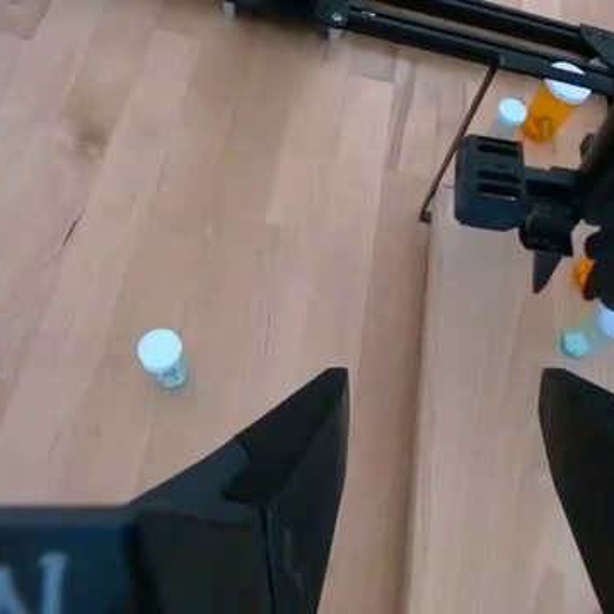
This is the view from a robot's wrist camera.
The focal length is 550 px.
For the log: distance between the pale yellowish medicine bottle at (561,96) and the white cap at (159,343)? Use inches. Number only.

16.4

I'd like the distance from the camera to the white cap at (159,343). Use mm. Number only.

350

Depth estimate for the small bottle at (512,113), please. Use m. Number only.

0.497

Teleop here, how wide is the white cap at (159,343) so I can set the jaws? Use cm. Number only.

2.6

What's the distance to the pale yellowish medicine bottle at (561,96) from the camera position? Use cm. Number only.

51.7

